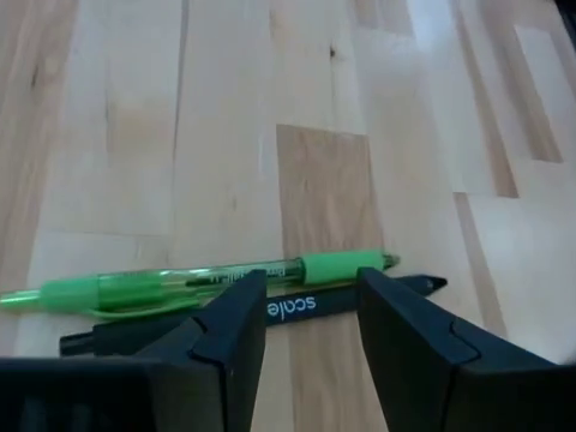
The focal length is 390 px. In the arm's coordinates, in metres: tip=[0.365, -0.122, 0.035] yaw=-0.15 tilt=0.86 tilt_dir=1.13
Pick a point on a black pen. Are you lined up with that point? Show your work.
Black pen: at (287, 309)
Where the gripper would land if lowered vertically: (278, 314)
Offset right in the picture ≈ 0.003 m
Offset up in the picture ≈ 0.001 m
Picture right, in the arm's axes = (cos(yaw), sin(yaw)) = (cos(-0.15), sin(-0.15)) = (0.989, -0.149)
Picture up, in the arm's axes = (-sin(yaw), cos(yaw)) = (0.149, 0.989)
Move = offset right × picture right + offset up × picture up = 0.003 × (0.989, -0.149) + 0.001 × (0.149, 0.989) = (0.003, 0.001) m
New position = tip + move = (0.365, -0.122) + (0.003, 0.001) = (0.368, -0.121) m
Distance to move = √(0.003² + 0.001²) = 0.003 m
Lined up (within 0.02 m)? 0.003 < 0.02, so yes
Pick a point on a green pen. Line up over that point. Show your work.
Green pen: at (192, 282)
Where the gripper would land if lowered vertically: (278, 314)
Offset right in the picture ≈ -0.031 m
Offset up in the picture ≈ 0.010 m
Picture right, in the arm's axes = (cos(yaw), sin(yaw)) = (cos(-0.15), sin(-0.15)) = (0.989, -0.149)
Picture up, in the arm's axes = (-sin(yaw), cos(yaw)) = (0.149, 0.989)
Move = offset right × picture right + offset up × picture up = -0.031 × (0.989, -0.149) + 0.010 × (0.149, 0.989) = (-0.029, 0.015) m
New position = tip + move = (0.365, -0.122) + (-0.029, 0.015) = (0.336, -0.107) m
Distance to move = √((-0.029)² + 0.015²) = 0.033 m
Lined up before moving (within 0.02 m)? 0.033 ≥ 0.02, so no
